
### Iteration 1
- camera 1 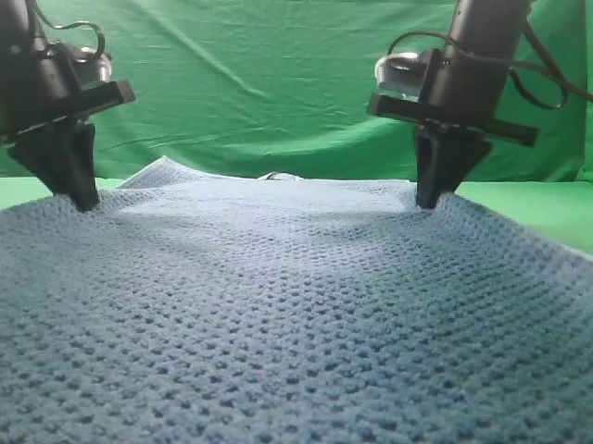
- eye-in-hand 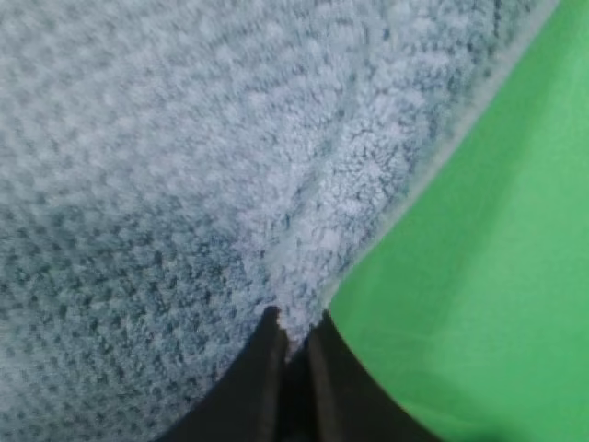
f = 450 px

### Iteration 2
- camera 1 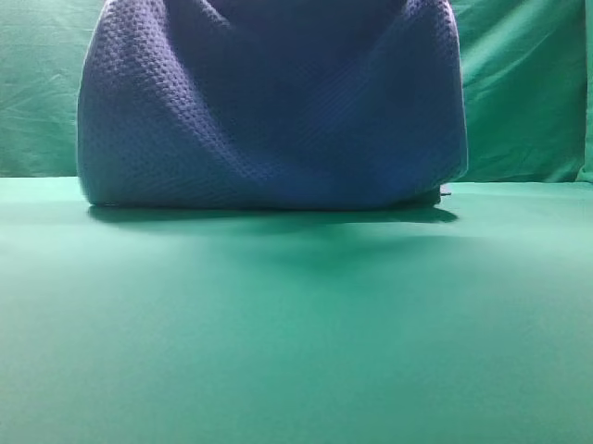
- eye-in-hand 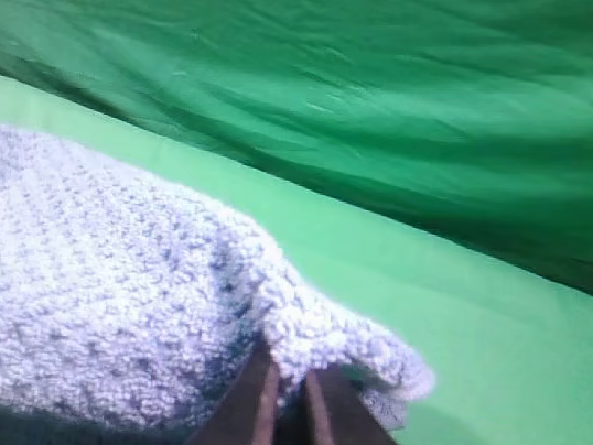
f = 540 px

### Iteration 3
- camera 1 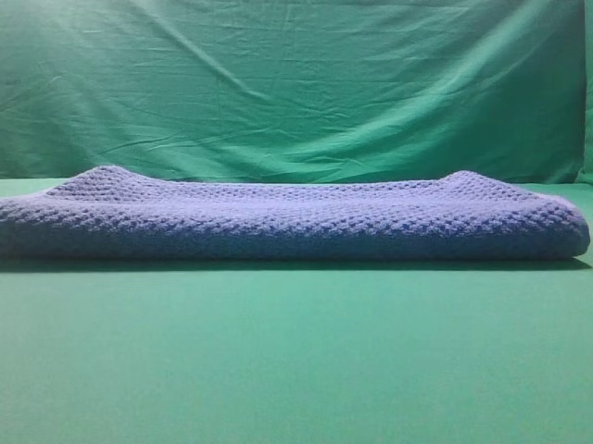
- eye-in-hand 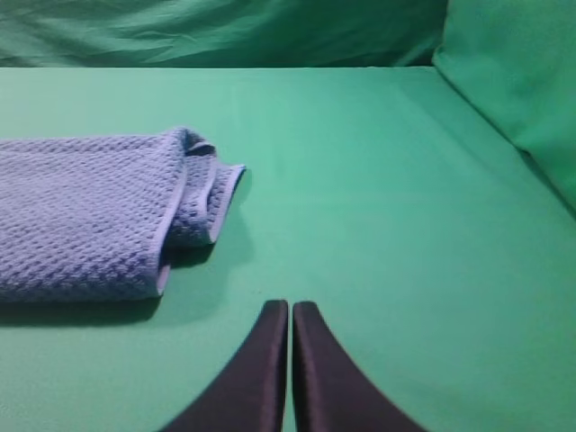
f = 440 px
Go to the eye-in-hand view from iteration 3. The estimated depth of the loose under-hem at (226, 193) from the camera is 389 mm.
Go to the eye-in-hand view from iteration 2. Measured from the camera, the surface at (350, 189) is 460 mm away.
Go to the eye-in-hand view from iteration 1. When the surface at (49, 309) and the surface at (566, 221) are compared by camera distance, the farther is the surface at (49, 309).
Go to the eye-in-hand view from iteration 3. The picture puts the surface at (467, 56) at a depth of 577 mm.
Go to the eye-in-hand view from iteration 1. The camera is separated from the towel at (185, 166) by 133 mm.
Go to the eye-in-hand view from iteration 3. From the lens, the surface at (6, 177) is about 392 mm away.
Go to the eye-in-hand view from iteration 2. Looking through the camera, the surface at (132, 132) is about 477 mm away.
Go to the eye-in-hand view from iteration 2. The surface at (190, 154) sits 469 mm from the camera.
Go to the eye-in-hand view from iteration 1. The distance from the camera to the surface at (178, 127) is 131 mm.
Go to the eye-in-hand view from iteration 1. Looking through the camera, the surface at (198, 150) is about 132 mm away.
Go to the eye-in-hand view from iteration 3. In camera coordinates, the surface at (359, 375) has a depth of 82 mm.
